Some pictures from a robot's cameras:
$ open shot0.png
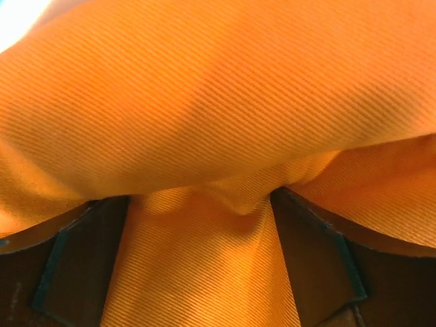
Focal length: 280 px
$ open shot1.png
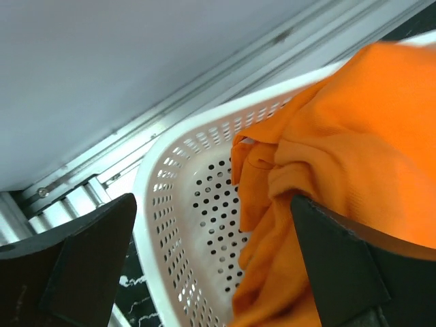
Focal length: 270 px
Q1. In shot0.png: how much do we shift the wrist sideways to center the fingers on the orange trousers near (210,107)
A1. right by 0.4cm

